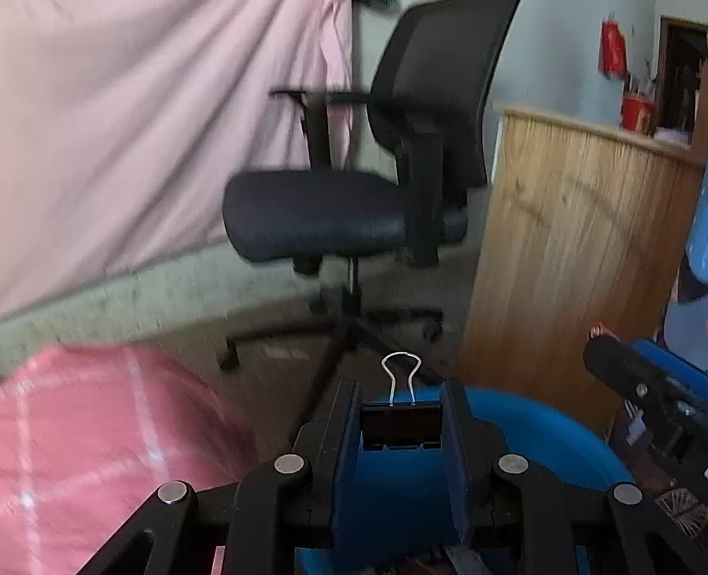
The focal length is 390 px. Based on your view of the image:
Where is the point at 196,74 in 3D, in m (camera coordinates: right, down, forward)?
(-0.429, -0.554, 0.846)

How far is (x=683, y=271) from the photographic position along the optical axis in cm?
24.1

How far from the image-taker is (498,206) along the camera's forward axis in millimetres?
646

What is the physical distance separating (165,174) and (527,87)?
158.9 cm

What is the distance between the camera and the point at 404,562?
0.39 metres

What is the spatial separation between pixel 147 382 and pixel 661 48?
3.87 metres

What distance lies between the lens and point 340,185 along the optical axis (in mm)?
804

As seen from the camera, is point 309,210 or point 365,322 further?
point 365,322

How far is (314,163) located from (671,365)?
0.97m

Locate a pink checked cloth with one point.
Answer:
(29,485)

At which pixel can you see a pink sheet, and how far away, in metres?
(111, 88), 0.748 metres

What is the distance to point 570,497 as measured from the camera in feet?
0.20

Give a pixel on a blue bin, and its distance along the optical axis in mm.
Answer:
(558, 434), 299 mm

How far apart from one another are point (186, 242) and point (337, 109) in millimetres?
570

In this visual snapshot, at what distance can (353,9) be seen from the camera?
38.93 inches

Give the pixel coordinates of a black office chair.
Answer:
(382, 182)

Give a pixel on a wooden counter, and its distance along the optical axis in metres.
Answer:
(577, 245), 0.533 metres

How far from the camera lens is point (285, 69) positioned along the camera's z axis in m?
0.95

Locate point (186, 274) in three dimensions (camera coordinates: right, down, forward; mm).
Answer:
(-524, -42, 1124)

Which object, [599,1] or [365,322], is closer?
[365,322]

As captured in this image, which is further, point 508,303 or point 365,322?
point 365,322

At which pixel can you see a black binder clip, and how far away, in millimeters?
(402,425), 107 millimeters

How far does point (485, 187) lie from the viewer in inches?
25.56
